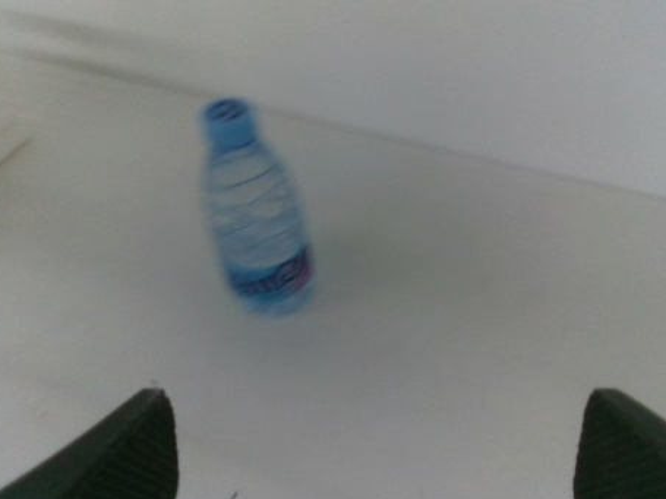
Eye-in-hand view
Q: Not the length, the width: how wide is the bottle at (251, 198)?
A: 6.3 cm
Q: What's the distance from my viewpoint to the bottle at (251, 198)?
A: 41.0 cm
